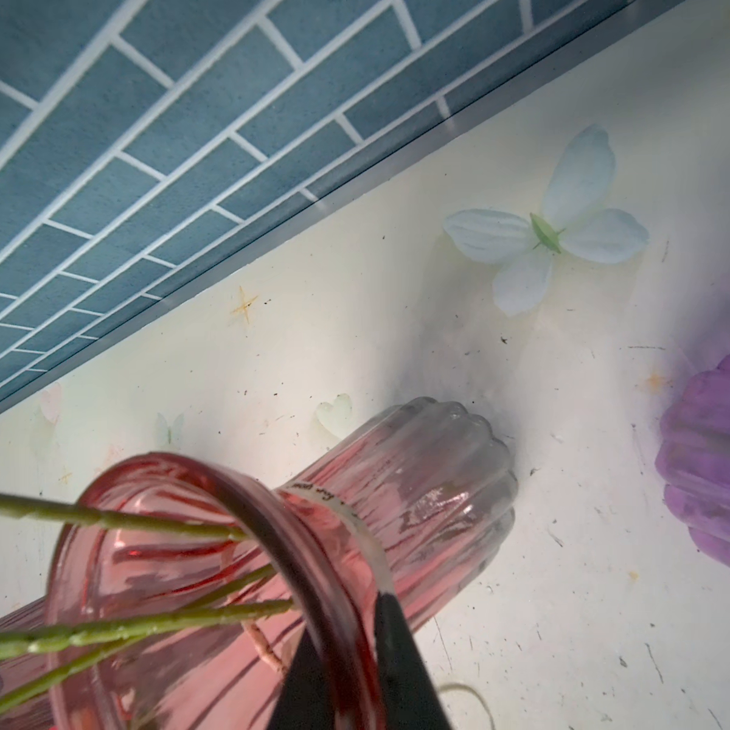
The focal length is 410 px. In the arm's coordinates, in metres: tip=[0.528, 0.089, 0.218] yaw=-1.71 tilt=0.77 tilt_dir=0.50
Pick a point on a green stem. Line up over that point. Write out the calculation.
Green stem: at (58, 513)
Spot straight below the gripper: (501, 500)
Gap right in the picture ~ -0.084 m
Gap up in the picture ~ 0.018 m, after correcting for the viewing angle (in raw pixels, the point is below the landing spot)
Picture right, in the arm's axes = (cos(yaw), sin(yaw)) = (cos(-1.71), sin(-1.71)) = (-0.139, -0.990)
Picture up, in the arm's axes = (-sin(yaw), cos(yaw)) = (0.990, -0.139)
Move = gap right * picture right + gap up * picture up = -0.084 * (-0.139, -0.990) + 0.018 * (0.990, -0.139) = (0.029, 0.081) m
New position = tip + move = (0.528, 0.089) + (0.029, 0.081) = (0.557, 0.170) m
Length of the move = sqrt(0.029**2 + 0.081**2) = 0.086 m
Lined up to begin with (within 0.02 m)? 0.086 >= 0.02, so no
